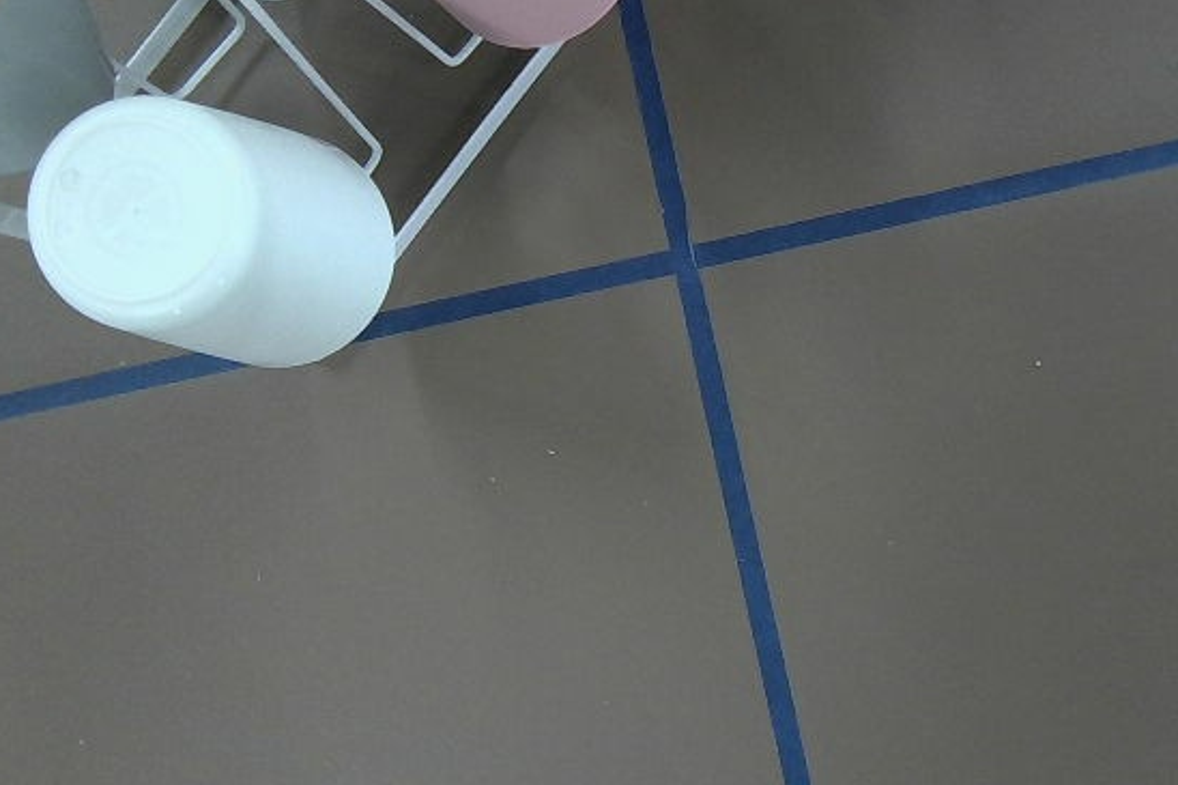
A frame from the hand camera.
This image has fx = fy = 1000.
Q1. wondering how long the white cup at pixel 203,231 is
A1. 0.098 m

